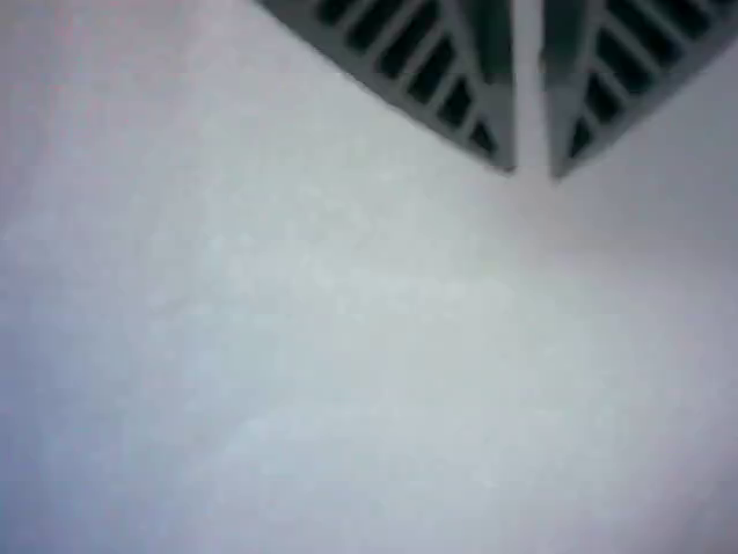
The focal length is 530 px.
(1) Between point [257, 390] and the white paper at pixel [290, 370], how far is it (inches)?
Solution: Estimated: 0.4 inches.
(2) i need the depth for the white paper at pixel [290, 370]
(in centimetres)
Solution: 14.8 centimetres, roughly.
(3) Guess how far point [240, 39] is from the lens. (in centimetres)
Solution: It's about 15.1 centimetres away.
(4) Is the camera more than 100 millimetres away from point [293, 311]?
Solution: yes
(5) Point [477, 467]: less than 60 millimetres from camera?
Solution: no
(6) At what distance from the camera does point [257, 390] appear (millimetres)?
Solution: Depth: 148 millimetres.
